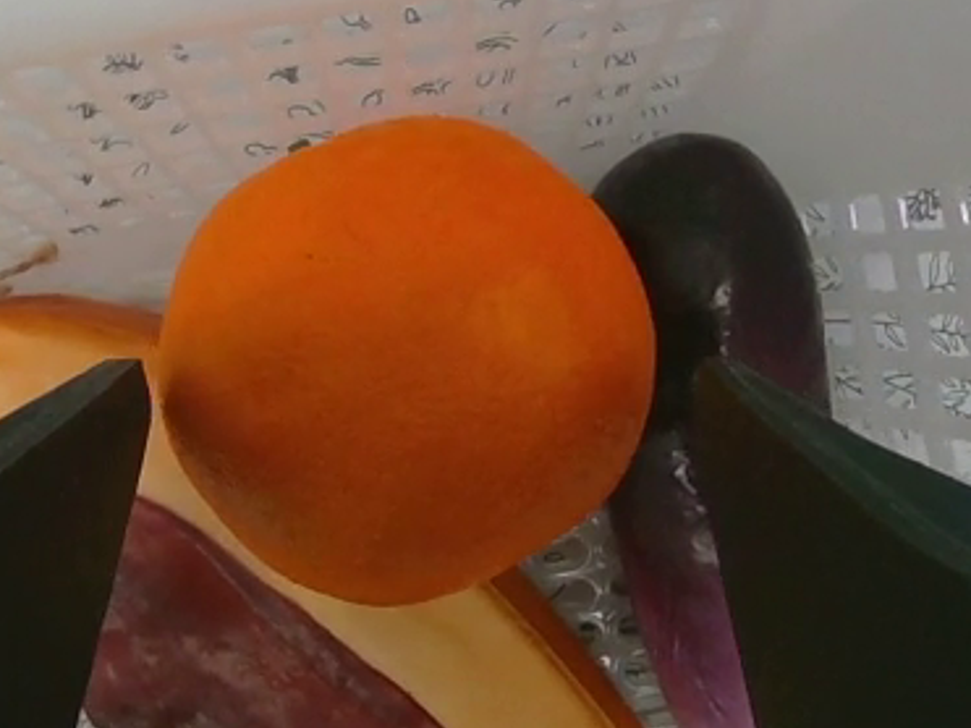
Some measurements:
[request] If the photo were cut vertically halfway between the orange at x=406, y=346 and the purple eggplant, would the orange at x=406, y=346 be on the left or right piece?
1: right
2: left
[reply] 2
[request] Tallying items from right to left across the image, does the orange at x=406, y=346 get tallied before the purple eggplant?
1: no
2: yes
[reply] 1
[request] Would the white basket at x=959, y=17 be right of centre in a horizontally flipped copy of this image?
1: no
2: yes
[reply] 1
